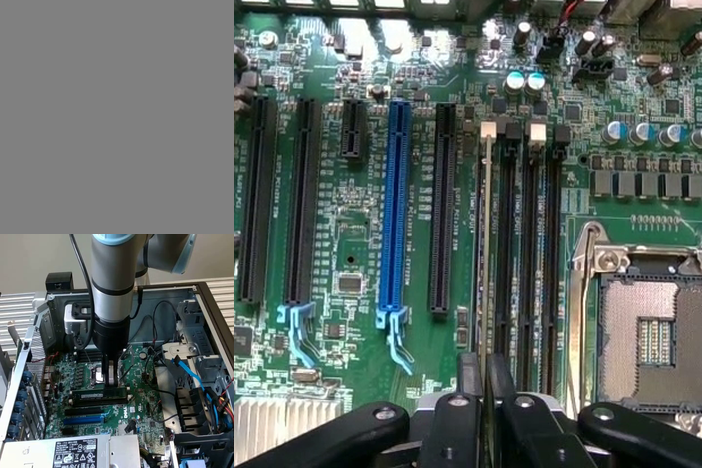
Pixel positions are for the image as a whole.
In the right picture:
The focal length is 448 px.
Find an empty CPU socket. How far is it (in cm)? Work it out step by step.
Position in the image: (654, 338)
Opposite edges: (656, 412), (662, 277)
Size in pixels = √((662 - 656)² + (412 - 277)²) = 135 px
Actual size ≈ 5.8 cm
Distance from the camera = focal length × actual size / size in pixels = 448 × 5.8 / 135 = 19.2 cm
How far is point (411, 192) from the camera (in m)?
0.201
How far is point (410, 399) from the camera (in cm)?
19.3
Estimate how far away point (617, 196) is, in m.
0.199
